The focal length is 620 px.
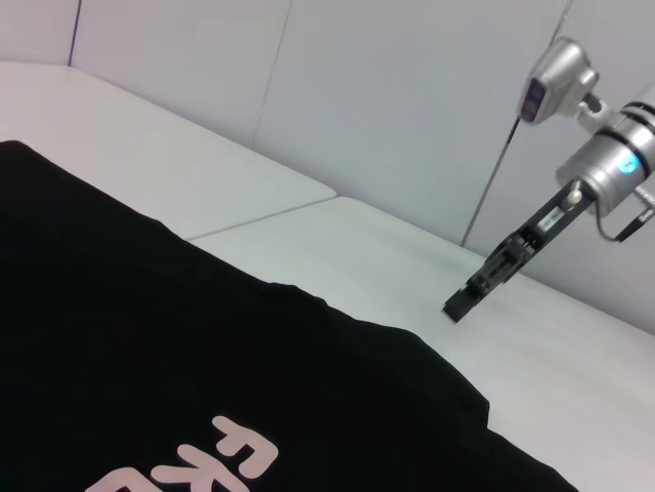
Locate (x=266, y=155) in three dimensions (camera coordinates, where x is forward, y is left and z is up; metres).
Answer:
(0.968, 0.084, 0.146)

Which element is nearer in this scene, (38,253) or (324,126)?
(38,253)

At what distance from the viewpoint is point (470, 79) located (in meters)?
0.819

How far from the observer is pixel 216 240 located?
62.3cm

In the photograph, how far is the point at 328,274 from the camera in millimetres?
633

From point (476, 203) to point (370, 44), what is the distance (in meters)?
0.262

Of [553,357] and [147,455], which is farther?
[553,357]

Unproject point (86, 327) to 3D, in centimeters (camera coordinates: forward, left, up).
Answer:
(42.4, 15.8, -5.3)

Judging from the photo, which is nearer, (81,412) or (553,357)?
(81,412)

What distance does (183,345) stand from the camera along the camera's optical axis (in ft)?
1.432

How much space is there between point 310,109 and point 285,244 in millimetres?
325

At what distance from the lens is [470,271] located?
78.1 cm

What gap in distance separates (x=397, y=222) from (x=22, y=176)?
47.8cm

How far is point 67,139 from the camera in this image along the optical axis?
745mm

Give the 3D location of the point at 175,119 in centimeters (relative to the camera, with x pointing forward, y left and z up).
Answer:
(99.2, 23.0, 20.6)

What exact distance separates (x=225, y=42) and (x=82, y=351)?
2.182ft

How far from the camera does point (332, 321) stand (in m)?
0.528

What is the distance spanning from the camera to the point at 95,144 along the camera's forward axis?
0.766 meters

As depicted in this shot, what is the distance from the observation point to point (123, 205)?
2.046ft

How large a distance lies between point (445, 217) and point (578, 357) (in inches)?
11.52

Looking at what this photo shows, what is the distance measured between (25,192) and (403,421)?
0.399m

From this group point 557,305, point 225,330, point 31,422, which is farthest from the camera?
point 557,305

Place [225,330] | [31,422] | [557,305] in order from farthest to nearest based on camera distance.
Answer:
[557,305] > [225,330] > [31,422]
